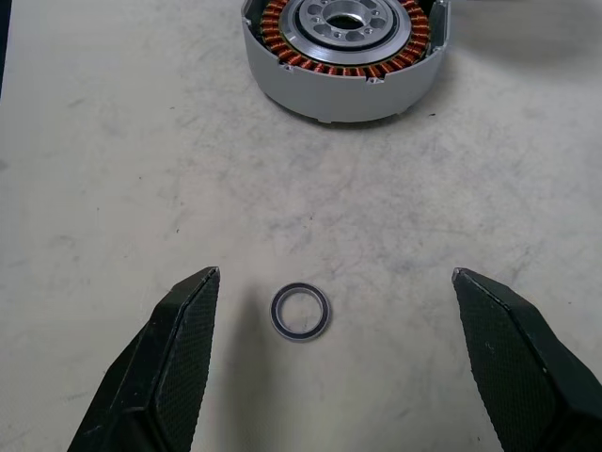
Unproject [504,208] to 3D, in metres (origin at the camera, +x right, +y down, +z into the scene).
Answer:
(0.079, -0.007, 0.140)

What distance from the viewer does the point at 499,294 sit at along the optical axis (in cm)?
8.4

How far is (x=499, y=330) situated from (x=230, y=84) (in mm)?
145

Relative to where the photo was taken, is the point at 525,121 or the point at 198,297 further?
the point at 525,121

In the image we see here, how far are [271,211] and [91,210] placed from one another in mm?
67

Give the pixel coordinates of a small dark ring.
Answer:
(301,312)

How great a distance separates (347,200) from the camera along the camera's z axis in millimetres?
141

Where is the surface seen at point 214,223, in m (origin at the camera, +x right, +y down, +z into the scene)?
(-0.030, -0.001, 0.136)

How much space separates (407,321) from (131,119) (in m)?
0.137

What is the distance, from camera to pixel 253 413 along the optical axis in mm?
107

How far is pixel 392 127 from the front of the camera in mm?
159

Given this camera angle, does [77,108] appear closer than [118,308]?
No

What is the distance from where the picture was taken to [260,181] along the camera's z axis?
145 mm

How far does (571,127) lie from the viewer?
0.524 ft

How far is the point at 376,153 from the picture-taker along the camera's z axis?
152mm

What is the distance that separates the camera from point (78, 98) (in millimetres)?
164

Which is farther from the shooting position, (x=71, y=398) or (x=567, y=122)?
(x=567, y=122)

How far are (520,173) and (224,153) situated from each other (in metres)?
0.119
